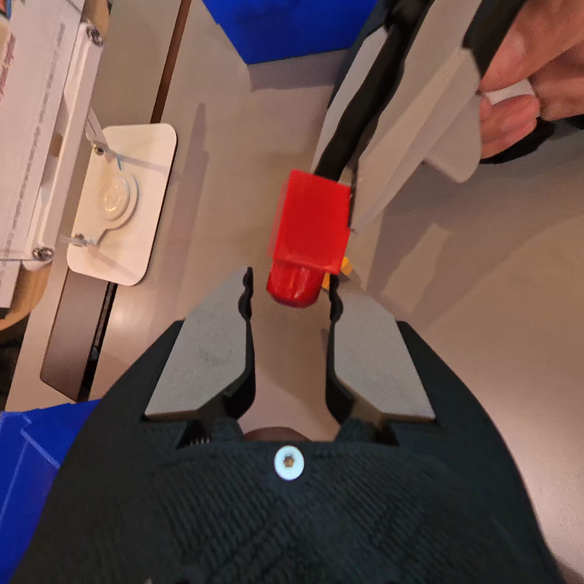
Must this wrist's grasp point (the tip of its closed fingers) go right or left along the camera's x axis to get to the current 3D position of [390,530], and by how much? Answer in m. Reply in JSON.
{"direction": "right", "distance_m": 0.017}

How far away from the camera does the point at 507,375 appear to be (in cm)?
19.1

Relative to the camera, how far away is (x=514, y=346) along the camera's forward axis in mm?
191

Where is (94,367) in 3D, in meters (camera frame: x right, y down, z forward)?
(-0.282, 0.107, 0.349)

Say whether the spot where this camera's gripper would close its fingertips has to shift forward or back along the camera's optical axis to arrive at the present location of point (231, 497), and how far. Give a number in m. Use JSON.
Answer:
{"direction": "back", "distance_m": 0.108}

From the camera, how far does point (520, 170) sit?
200mm

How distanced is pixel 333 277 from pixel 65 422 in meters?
0.306

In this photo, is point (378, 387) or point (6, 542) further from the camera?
point (6, 542)

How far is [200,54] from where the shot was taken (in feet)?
1.082

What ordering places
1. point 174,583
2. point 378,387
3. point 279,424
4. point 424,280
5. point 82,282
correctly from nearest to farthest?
point 174,583, point 378,387, point 424,280, point 279,424, point 82,282

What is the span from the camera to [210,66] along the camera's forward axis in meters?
0.322

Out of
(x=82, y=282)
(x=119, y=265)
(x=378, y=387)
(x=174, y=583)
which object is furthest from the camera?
(x=82, y=282)

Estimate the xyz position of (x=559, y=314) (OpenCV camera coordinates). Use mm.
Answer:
(201, 17, 184)

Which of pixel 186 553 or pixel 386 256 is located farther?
pixel 386 256

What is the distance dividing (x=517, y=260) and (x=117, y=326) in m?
0.446

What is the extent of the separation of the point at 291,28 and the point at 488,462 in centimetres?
36.3

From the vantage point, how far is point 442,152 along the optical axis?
4.17 inches

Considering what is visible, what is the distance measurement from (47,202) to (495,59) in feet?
0.990

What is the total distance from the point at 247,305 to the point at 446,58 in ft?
0.367

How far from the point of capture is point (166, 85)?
0.347 metres

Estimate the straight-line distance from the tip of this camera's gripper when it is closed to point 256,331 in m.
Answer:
0.132

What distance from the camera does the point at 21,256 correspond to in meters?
0.199

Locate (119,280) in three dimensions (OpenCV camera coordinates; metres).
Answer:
(-0.235, -0.016, 0.334)

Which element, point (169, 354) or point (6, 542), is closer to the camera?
point (169, 354)

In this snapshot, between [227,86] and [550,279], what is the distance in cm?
39.5

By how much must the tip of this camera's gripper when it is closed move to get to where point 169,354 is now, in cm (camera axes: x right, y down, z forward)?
(-3.9, 3.5, -7.4)

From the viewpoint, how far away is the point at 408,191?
22.8 centimetres
